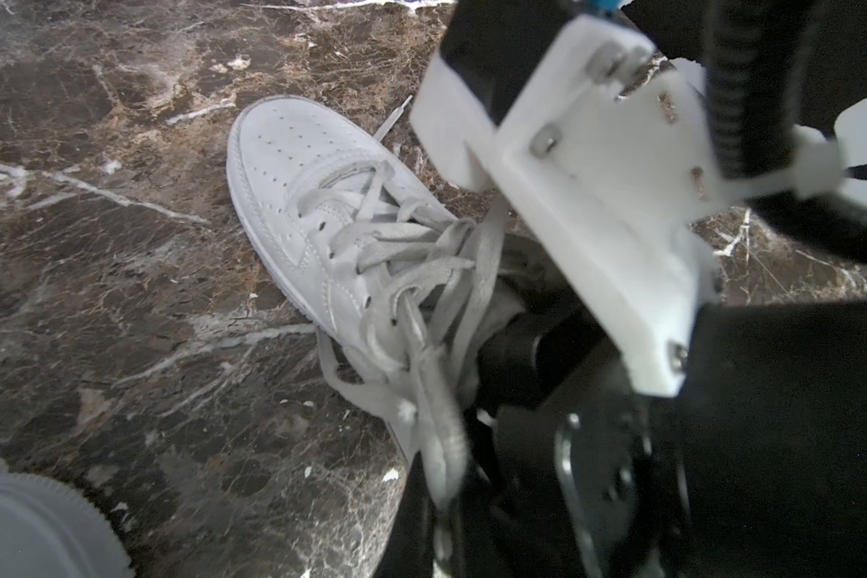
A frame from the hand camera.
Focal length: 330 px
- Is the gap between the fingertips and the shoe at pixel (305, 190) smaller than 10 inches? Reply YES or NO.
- YES
